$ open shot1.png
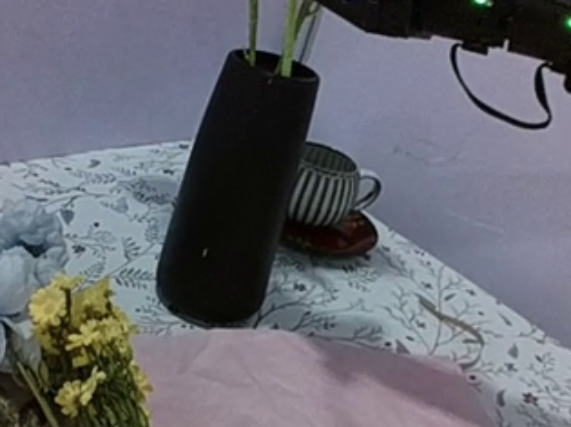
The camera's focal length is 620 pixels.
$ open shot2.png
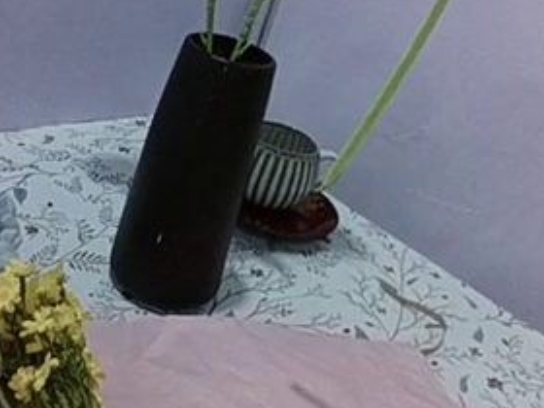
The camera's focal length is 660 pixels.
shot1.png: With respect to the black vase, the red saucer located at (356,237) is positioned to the right in the frame.
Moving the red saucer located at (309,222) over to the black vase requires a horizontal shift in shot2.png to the left.
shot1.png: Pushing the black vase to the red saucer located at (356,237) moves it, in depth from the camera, farther
